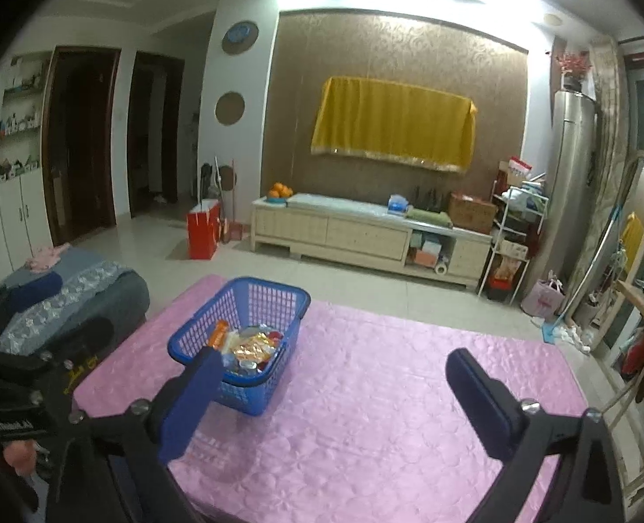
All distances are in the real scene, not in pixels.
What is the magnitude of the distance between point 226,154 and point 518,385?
2.376 m

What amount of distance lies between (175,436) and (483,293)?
6.613 feet

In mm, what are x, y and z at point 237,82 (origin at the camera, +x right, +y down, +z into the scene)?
(-720, -1496, 1808)

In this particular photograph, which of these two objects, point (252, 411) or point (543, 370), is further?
point (543, 370)

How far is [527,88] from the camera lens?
128.5cm

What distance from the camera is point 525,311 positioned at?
1488 millimetres

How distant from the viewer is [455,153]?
1.632 meters

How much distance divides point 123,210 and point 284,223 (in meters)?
2.109

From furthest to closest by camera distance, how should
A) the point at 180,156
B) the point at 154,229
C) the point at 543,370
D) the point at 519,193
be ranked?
1. the point at 180,156
2. the point at 154,229
3. the point at 519,193
4. the point at 543,370

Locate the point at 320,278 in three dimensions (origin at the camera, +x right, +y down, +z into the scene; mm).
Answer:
(-10, 108, 1703)

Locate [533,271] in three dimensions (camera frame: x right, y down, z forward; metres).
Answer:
(1.495, 0.056, 1.475)

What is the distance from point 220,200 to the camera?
214.4 cm

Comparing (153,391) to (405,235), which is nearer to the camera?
(153,391)

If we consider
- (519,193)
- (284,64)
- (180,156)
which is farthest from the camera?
(180,156)

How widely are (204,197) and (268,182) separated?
58.0cm

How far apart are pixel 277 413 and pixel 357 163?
6.053ft

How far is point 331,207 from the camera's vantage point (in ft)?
5.773

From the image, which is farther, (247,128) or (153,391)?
(247,128)

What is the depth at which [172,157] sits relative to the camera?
3.035m

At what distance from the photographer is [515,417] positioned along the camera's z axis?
5.7 centimetres

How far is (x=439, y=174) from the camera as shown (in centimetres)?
178.4

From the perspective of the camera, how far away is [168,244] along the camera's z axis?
1987 mm

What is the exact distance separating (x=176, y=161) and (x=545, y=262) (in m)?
4.096
